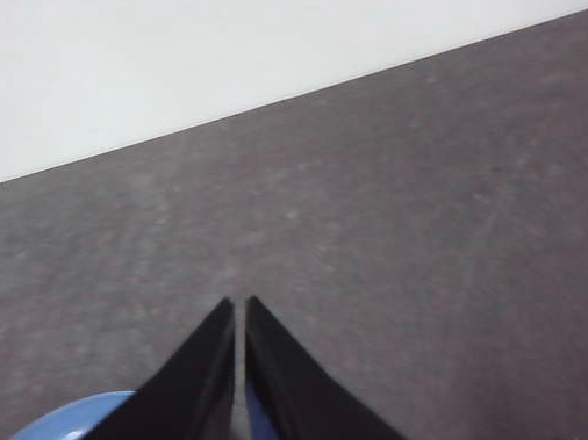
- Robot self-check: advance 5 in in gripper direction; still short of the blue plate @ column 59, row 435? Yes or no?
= Yes.
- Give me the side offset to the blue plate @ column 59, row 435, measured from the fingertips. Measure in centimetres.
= 12.3 to the left
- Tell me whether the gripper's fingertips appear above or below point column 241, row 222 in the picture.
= Below.
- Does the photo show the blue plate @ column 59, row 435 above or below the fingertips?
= Below.
